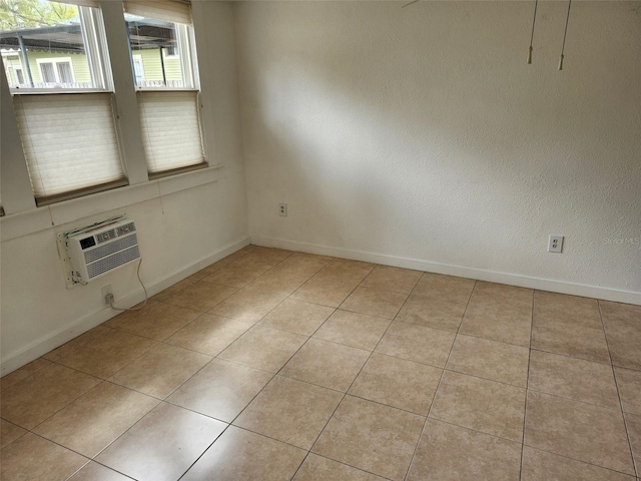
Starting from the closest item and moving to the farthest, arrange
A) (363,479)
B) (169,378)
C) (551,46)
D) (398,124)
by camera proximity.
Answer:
(363,479), (169,378), (551,46), (398,124)

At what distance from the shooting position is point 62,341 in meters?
2.56

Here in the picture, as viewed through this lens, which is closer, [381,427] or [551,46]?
[381,427]

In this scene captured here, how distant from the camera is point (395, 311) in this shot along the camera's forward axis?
2.89 meters

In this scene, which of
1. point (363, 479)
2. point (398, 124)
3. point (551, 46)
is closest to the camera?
point (363, 479)

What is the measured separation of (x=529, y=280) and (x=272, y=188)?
2.29m

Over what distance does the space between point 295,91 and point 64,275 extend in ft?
7.26

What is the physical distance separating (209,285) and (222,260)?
539mm

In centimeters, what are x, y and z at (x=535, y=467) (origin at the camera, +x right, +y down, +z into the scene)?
(84, 89, 167)

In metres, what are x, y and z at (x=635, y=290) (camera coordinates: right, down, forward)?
(2.15, 0.34, 2.89)

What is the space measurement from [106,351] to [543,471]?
7.54 ft

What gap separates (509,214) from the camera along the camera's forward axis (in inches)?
122

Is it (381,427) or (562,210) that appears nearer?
(381,427)

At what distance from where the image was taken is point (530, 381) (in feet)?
7.08

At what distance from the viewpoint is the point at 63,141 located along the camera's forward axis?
242 centimetres

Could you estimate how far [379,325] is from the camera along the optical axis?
272cm

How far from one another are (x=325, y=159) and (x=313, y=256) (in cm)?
89

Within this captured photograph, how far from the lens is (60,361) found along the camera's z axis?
2404 mm

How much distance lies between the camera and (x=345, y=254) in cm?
382

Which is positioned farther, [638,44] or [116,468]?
[638,44]

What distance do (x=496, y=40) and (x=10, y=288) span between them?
3268 mm

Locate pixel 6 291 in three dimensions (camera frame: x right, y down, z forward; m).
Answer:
(-1.66, 0.27, 2.24)

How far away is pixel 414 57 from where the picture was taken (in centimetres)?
307
